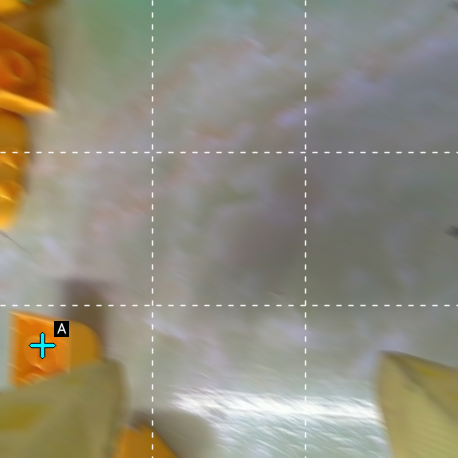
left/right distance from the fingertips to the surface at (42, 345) left by 0.088 meters
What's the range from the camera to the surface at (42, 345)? around 0.157 meters
